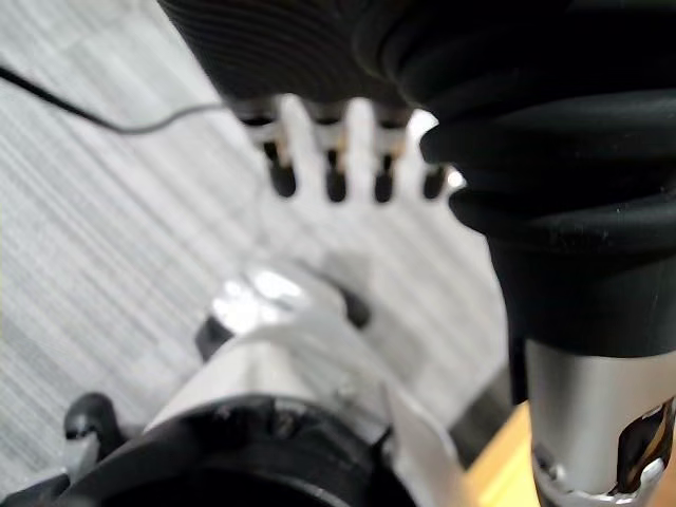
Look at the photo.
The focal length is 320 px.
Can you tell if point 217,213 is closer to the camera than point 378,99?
no
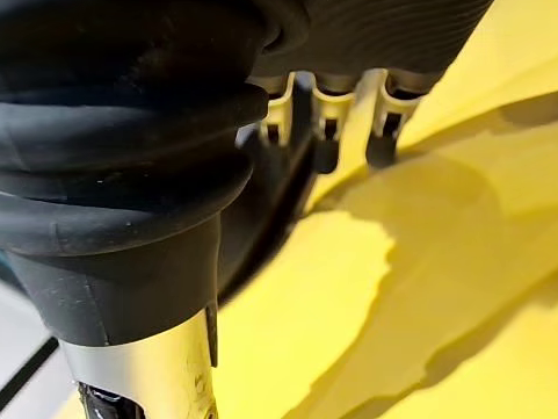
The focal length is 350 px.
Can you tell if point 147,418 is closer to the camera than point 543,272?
yes
